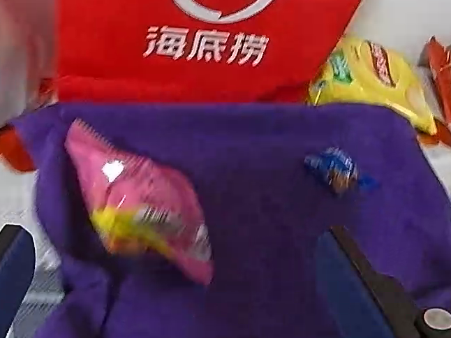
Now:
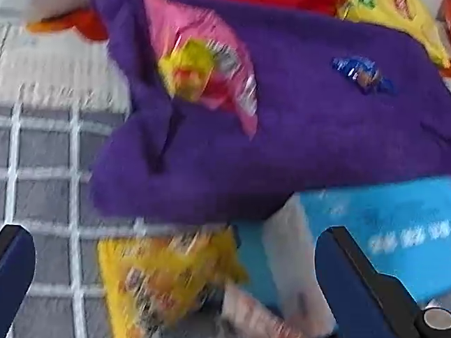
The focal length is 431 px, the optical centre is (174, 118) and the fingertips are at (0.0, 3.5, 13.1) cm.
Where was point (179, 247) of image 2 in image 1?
out of view
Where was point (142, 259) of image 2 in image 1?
out of view
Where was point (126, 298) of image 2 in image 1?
out of view
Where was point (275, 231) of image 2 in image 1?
out of view
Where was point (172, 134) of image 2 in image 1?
[112, 300]
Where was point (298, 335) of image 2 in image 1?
out of view
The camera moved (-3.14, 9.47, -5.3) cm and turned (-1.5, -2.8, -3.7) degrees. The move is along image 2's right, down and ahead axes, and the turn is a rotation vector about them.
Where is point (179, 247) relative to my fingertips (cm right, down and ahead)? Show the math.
Match in image 1: out of view, so can't triangulate
Depth ≈ 21.6 cm
Right of the camera ≈ 0.2 cm
Down from the camera ≈ 6.7 cm
From the fingertips = (right, down, depth) - fingertips = (0.2, 6.7, 21.6) - (0.0, 3.5, 13.1) = (0.2, 3.2, 8.5) cm
Between the fingers? no
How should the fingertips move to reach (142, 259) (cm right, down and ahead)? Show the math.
Match in image 1: out of view, so can't triangulate
Depth ≈ 23.0 cm
Right of the camera ≈ -1.8 cm
Down from the camera ≈ 7.8 cm
From the fingertips = (right, down, depth) - fingertips = (-1.8, 7.8, 23.0) - (0.0, 3.5, 13.1) = (-1.8, 4.3, 9.9) cm
Between the fingers? no
